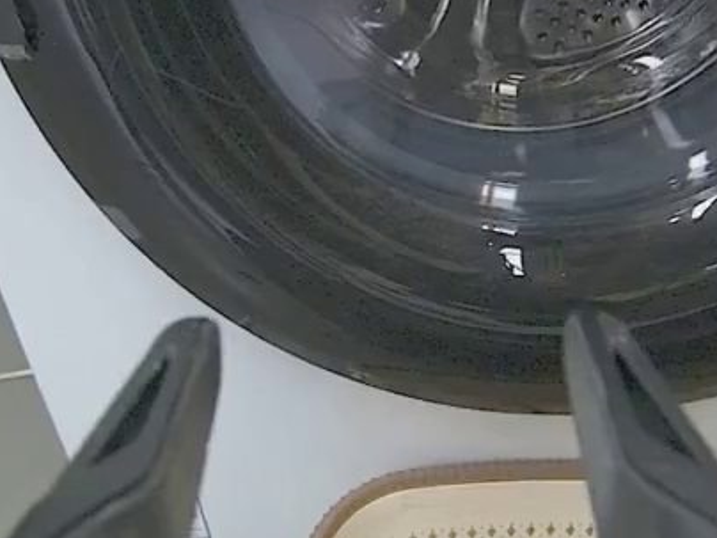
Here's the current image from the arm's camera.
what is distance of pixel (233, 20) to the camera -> about 41 cm
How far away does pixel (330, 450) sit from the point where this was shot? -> about 55 cm
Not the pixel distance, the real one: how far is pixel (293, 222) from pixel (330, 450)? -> about 19 cm
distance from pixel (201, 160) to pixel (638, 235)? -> about 21 cm
